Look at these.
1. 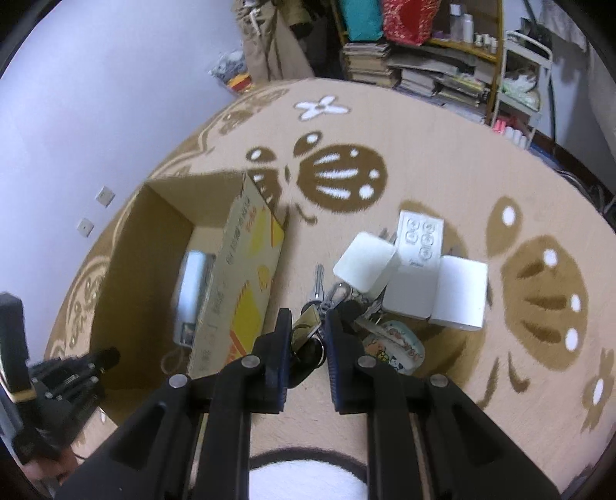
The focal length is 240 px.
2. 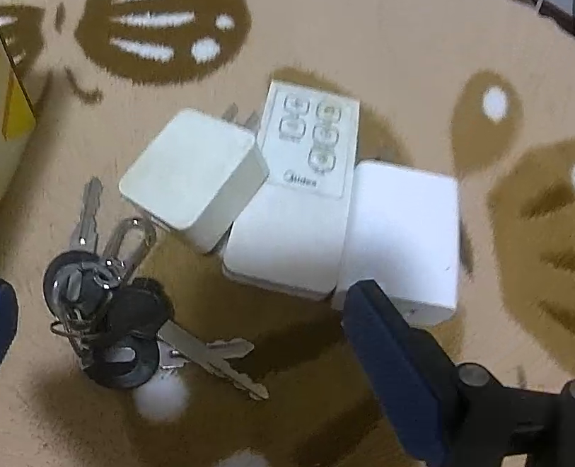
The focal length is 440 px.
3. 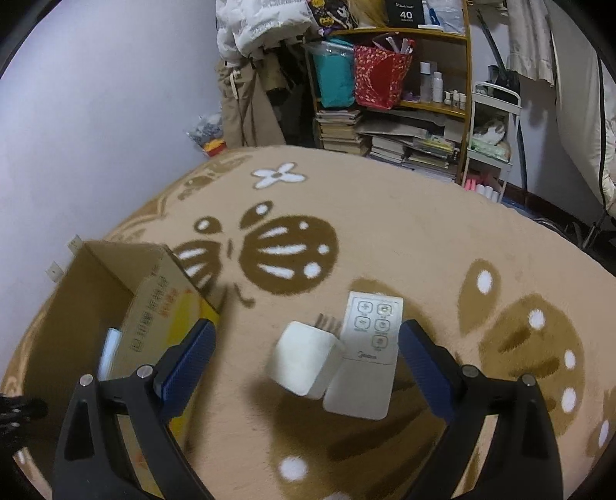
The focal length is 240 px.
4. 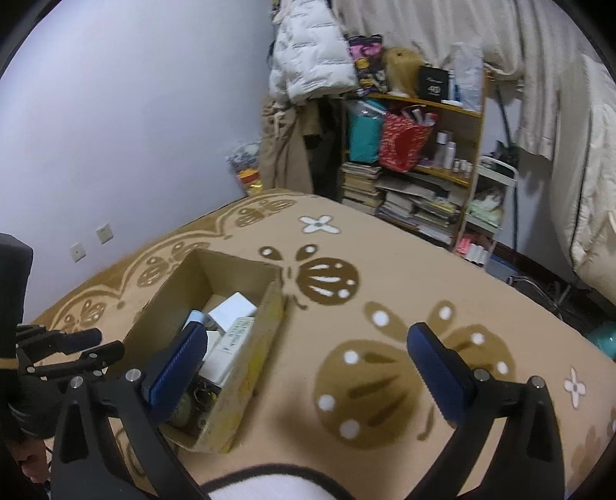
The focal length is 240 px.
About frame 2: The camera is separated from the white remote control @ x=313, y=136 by 206 mm.
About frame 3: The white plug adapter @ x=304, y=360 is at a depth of 154 mm.
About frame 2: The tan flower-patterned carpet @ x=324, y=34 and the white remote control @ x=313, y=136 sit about 92 mm from each other.
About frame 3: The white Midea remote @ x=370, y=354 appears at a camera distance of 168 mm.
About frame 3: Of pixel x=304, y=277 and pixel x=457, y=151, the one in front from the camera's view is pixel x=304, y=277.
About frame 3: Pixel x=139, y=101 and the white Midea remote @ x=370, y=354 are 1343 mm apart.
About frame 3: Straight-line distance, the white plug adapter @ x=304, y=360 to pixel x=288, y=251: 134 mm.
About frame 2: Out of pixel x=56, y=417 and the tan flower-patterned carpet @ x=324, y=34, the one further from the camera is the tan flower-patterned carpet @ x=324, y=34.
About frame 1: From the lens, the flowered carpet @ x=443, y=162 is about 258 mm away.
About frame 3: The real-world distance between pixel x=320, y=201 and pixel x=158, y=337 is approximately 257 mm.
